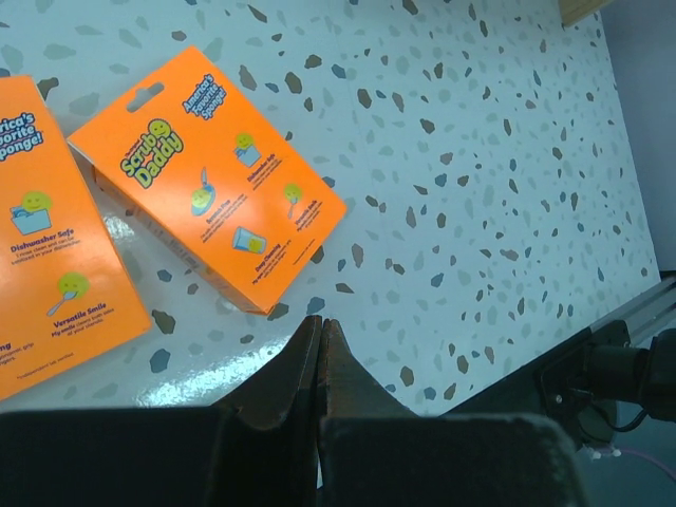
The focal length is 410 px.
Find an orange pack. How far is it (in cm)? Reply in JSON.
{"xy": [182, 148], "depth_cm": 25.2}
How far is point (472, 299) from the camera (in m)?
0.426
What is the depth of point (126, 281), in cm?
22.8
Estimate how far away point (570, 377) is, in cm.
47.5
